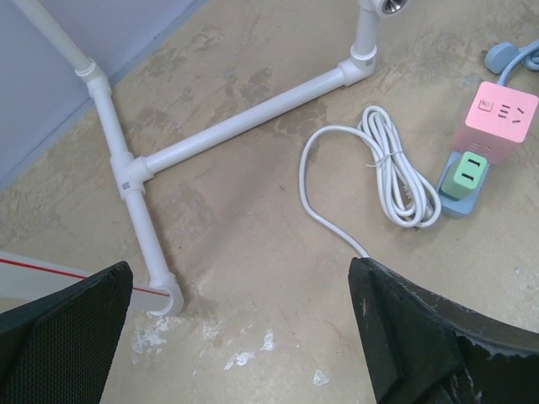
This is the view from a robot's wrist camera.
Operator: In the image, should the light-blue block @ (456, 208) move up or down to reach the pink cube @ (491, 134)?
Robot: up
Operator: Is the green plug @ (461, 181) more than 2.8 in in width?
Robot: Nope
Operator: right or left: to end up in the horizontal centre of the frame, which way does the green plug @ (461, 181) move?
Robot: left
